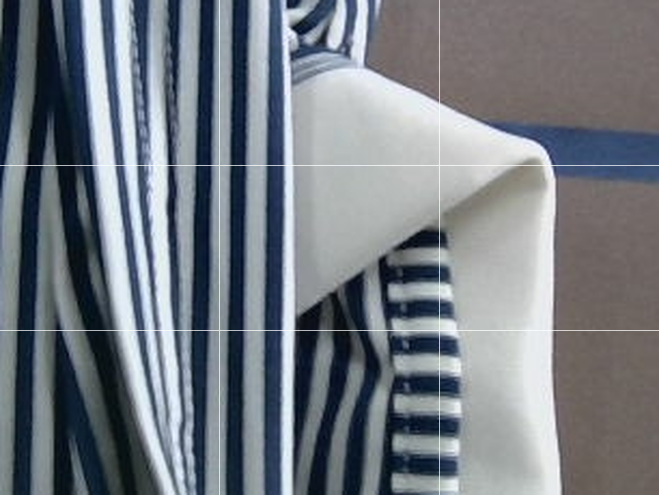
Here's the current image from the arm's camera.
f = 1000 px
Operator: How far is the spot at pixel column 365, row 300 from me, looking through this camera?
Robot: 168 mm
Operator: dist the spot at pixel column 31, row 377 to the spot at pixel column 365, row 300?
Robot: 55 mm
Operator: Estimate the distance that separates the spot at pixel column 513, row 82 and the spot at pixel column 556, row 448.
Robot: 70 mm
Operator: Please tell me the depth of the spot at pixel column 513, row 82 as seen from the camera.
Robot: 192 mm
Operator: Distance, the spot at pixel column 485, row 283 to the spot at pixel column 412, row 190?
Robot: 21 mm
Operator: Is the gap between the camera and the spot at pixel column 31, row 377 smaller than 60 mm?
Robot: no
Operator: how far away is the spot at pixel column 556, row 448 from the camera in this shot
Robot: 170 mm
